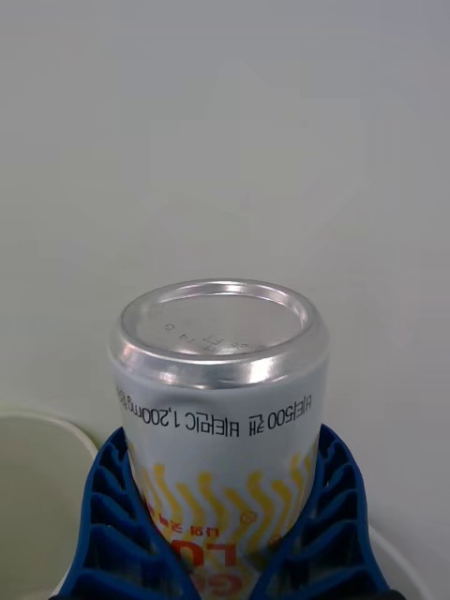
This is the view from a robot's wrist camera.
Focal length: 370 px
Q: Pixel (45,148) — depth?
a. 33.6 centimetres
b. 23.1 centimetres
A: b
Q: I'd like the distance from the camera to pixel (368,209).
a. 17.8 centimetres
b. 4.1 centimetres
c. 8.5 centimetres
A: a
Q: Depth order question: does pixel (290,204) come after pixel (341,422) going away from the camera?
a. Yes
b. No
A: b
Q: depth from camera for pixel (174,145)
a. 12.2 centimetres
b. 20.1 centimetres
c. 33.1 centimetres
d. 7.4 centimetres
A: b
Q: Looking at this photo, what's the depth of pixel (273,199)?
a. 4.5 centimetres
b. 9.2 centimetres
c. 2.1 centimetres
d. 19.2 centimetres
A: d
Q: Pixel (382,71) is how far from the camera?
a. 42.5 centimetres
b. 26.2 centimetres
c. 16.1 centimetres
d. 68.9 centimetres
A: c
